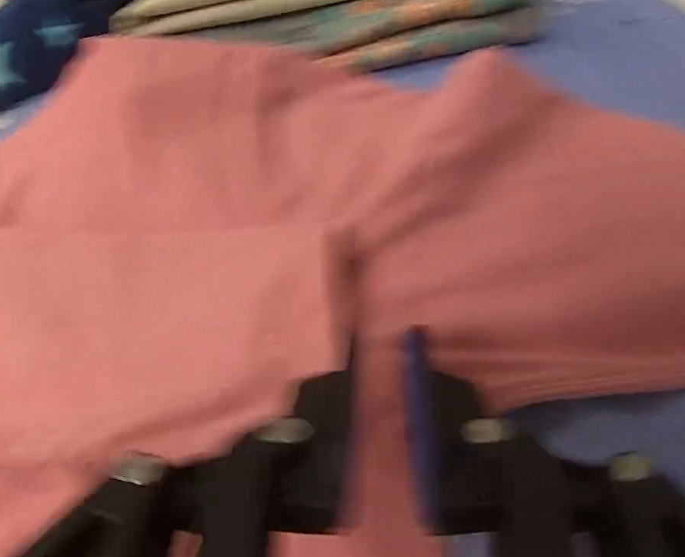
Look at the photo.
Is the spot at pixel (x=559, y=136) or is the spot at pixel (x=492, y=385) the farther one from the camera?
The spot at pixel (x=559, y=136) is further.
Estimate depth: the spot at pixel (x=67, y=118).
It's 21.3 cm away.
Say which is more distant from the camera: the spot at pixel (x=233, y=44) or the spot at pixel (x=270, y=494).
My answer is the spot at pixel (x=233, y=44).
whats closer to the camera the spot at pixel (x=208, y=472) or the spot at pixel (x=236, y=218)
Should be the spot at pixel (x=208, y=472).
